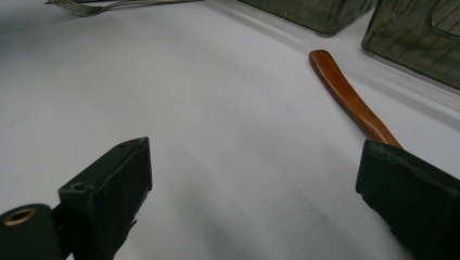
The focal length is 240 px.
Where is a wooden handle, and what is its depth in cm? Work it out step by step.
Position in the image: (327, 68)
Endpoints: (344, 109), (359, 97)
Size in pixels = sqrt((359 - 344)**2 + (109 - 97)**2) = 19 px
True size ~ 1.3 cm
Depth = focal length * true size / size in pixels = 240 * 1.3 / 19 = 16.4 cm
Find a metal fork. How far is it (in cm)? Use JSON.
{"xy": [91, 12], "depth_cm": 28.2}
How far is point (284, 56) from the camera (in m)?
0.19
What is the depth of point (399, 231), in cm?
6.7
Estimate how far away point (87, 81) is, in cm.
20.1
